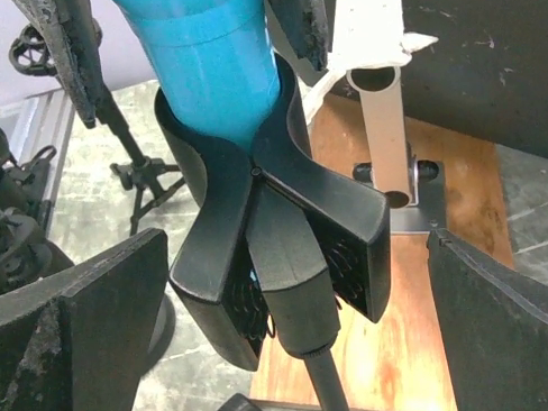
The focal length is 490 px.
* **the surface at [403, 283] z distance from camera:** 0.445 m
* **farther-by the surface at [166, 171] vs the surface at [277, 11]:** 0.462 m
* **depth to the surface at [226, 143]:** 0.134 m
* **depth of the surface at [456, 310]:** 0.119 m
